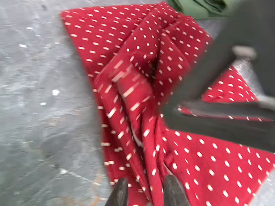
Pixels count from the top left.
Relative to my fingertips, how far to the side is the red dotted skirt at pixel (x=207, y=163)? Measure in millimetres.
right 64
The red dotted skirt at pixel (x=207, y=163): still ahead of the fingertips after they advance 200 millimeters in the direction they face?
no
